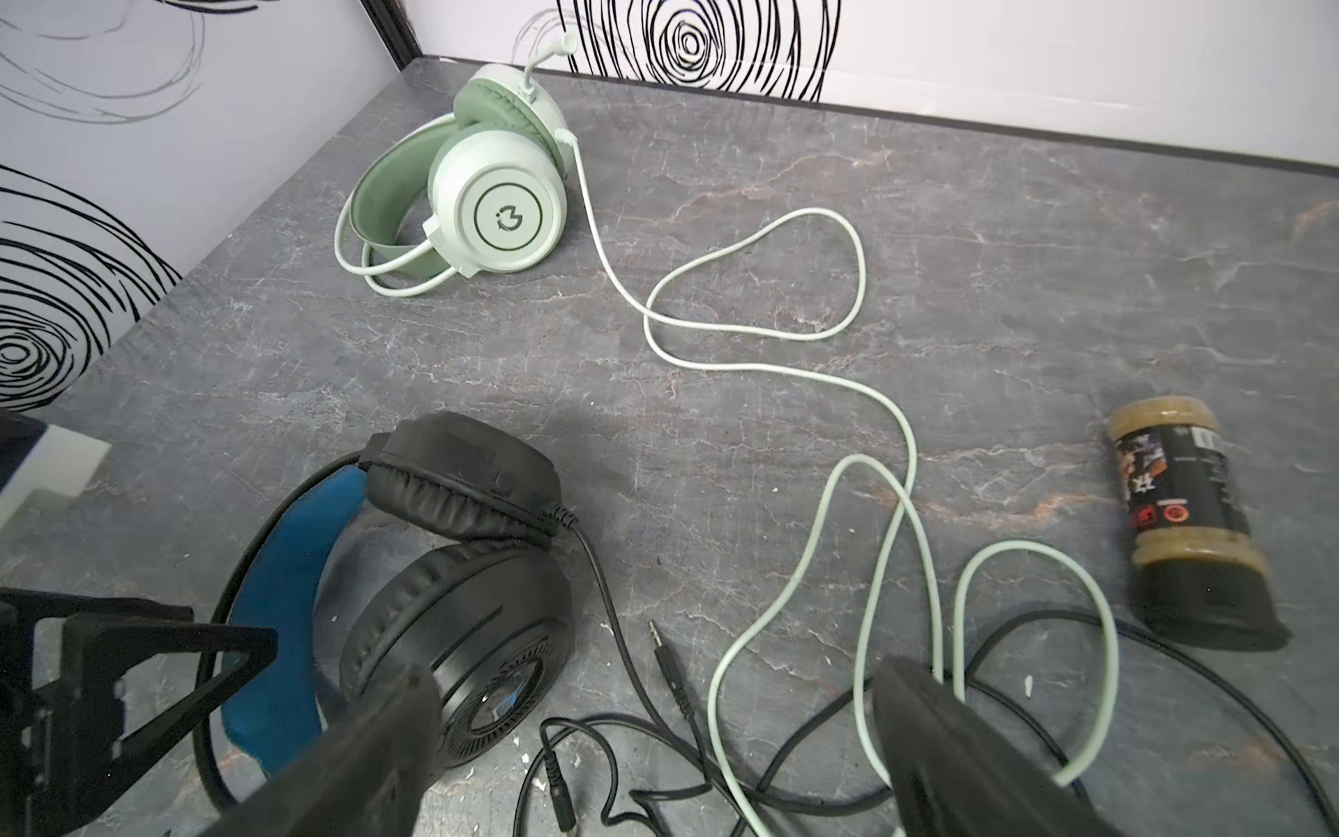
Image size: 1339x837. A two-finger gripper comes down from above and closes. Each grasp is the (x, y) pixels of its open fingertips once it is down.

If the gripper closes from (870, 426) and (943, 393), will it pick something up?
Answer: No

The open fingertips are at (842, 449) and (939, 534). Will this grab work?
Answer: Yes

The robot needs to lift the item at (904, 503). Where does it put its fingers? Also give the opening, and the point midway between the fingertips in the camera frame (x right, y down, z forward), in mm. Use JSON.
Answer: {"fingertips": [[861, 461], [923, 513]], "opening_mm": 40, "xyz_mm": [134, 38, 264]}

